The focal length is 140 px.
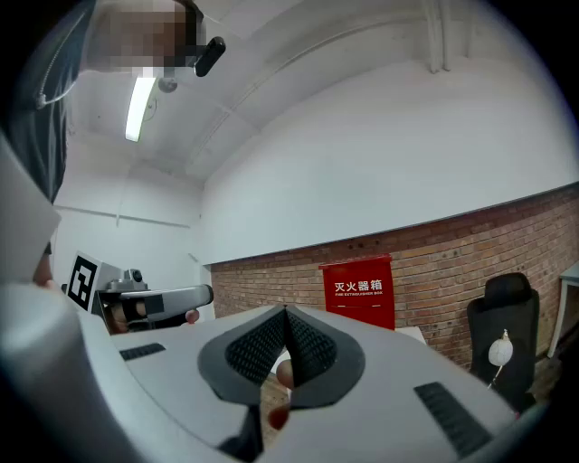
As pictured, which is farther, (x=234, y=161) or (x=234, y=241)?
(x=234, y=161)

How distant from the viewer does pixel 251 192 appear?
154.9 centimetres

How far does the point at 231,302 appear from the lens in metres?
1.784

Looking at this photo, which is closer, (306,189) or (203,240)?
(306,189)

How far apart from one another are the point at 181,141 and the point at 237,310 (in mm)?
2693

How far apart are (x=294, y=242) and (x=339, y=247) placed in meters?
0.369

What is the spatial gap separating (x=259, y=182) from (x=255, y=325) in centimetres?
159.2

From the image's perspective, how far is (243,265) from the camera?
5.559ft

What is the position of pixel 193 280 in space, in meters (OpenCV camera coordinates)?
(-1.649, 0.828, 1.987)

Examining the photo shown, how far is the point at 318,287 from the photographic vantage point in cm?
110.9

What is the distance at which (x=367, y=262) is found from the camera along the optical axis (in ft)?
1.911

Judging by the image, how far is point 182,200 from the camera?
214.9cm

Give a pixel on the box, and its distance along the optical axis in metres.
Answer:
(359, 289), 0.583 metres

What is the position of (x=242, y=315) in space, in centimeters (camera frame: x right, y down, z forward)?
(-3.5, 6.2, 9.0)

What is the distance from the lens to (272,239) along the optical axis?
127.6 cm

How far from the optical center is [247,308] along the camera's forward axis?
5.169 ft

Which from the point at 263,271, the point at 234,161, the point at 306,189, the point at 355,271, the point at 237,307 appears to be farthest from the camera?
the point at 234,161

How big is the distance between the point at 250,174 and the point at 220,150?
0.895 metres
